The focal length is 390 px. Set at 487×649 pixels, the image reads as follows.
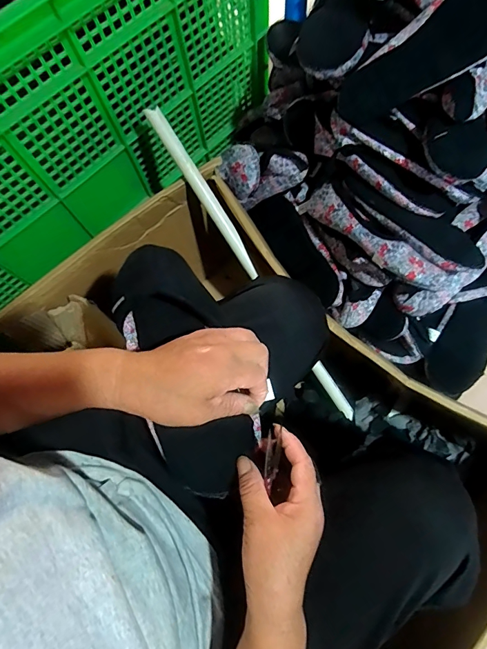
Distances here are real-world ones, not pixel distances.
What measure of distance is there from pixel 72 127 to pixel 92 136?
0.039 metres

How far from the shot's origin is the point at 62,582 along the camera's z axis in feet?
0.860

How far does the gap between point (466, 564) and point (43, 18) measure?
28.29 inches

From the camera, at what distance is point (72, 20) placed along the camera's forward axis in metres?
0.487

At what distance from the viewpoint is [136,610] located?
0.989 feet

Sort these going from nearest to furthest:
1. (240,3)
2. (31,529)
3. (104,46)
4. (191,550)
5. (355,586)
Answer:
(31,529)
(355,586)
(191,550)
(104,46)
(240,3)

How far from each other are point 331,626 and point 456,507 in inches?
5.94

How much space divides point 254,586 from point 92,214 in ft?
2.155

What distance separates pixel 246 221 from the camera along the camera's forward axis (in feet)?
2.129

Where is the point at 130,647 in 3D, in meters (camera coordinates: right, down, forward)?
(-0.078, 0.226, 0.270)

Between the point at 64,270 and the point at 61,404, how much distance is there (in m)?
0.359

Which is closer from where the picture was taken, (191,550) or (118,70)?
(191,550)

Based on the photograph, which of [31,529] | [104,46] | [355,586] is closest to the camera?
[31,529]

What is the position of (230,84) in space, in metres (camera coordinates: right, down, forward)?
(-0.023, -0.457, 0.761)

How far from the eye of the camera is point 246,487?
0.335m

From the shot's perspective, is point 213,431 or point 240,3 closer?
point 213,431

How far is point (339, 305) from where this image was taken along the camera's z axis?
640 millimetres

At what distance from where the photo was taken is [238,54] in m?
0.719

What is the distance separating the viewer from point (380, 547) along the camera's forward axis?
1.064 ft

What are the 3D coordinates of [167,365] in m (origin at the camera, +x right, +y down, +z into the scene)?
(-0.061, 0.034, 0.323)

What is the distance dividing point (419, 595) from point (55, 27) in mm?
707

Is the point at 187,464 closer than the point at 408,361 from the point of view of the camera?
Yes

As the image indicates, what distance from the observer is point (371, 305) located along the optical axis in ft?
2.100
